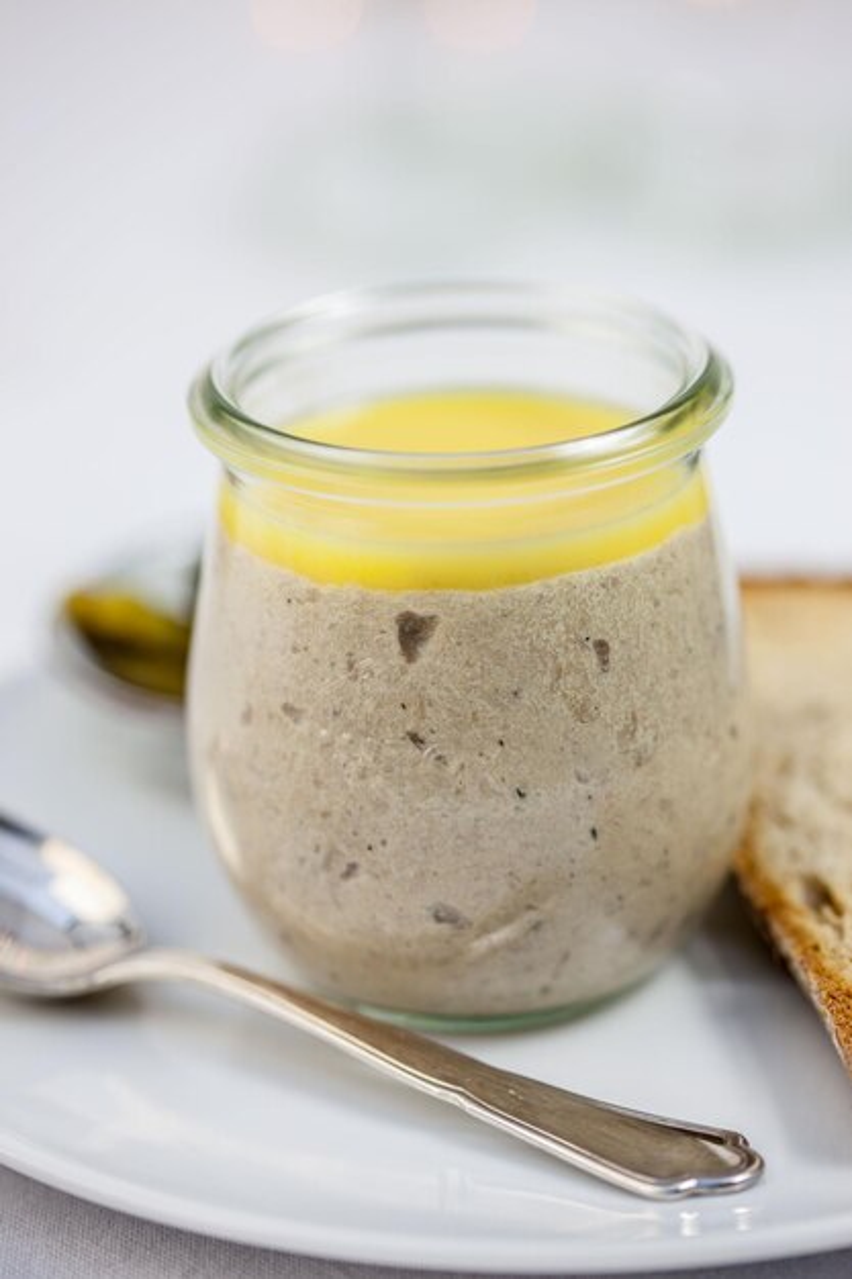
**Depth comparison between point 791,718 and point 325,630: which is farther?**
point 791,718

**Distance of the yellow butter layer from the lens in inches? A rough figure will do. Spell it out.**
thirteen inches

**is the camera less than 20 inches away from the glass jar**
yes

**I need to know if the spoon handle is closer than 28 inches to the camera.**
yes

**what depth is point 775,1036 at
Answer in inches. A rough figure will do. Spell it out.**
fourteen inches

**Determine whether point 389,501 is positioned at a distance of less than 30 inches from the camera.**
yes

